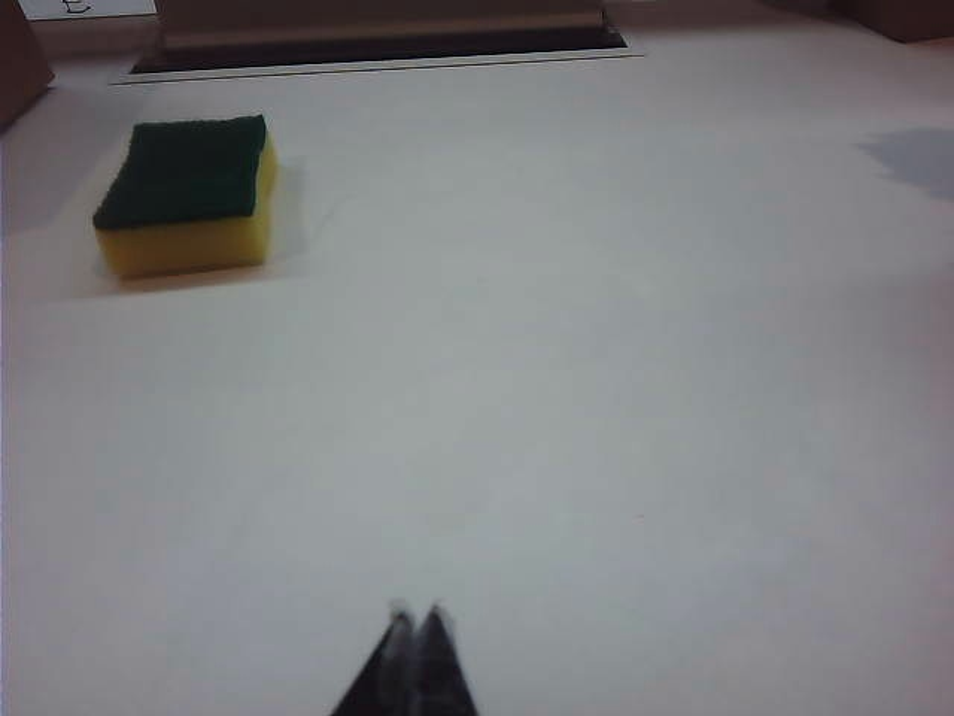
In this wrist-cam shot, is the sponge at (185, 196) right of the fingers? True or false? False.
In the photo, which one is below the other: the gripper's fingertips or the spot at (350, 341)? The gripper's fingertips.
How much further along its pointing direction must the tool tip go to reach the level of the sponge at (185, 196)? 24.6 centimeters.
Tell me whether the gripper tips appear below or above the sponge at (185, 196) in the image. Below.
